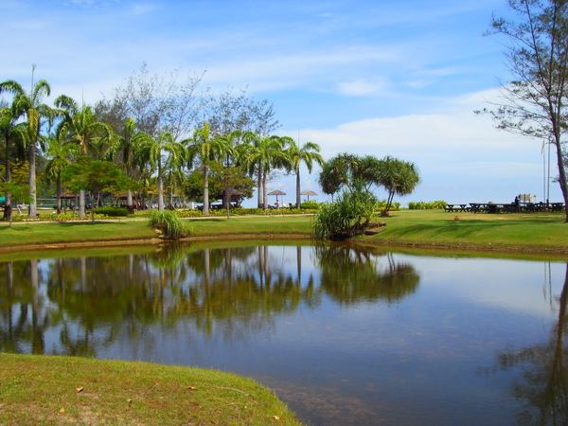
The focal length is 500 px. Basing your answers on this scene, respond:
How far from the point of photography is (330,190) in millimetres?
50781

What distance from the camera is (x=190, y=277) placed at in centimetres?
1752

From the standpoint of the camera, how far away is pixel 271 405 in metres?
6.29

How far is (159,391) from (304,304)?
729cm

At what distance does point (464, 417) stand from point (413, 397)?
792 mm

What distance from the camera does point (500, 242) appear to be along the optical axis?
2388cm

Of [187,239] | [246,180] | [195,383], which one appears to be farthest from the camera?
[246,180]

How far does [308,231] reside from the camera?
105ft

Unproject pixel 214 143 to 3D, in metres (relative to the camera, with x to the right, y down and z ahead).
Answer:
(-6.30, -6.30, 45.19)

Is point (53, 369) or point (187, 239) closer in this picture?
point (53, 369)

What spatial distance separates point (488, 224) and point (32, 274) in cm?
2292

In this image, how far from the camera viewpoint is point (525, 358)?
8.68 metres

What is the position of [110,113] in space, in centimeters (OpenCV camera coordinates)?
(-2260, -1299, 6494)

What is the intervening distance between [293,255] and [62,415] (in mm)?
19073

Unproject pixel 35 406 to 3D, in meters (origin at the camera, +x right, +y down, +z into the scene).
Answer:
(-2.67, 2.08, 5.36)

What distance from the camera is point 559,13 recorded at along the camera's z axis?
27781 millimetres

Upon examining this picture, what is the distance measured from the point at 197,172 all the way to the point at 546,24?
107 ft

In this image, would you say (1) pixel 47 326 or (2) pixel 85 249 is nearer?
(1) pixel 47 326

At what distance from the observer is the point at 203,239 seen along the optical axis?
31.7 meters

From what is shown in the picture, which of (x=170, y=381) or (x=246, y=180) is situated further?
(x=246, y=180)

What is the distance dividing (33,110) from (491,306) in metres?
34.6

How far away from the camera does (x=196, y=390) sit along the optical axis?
20.6ft

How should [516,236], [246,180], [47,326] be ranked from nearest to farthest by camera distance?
[47,326] → [516,236] → [246,180]
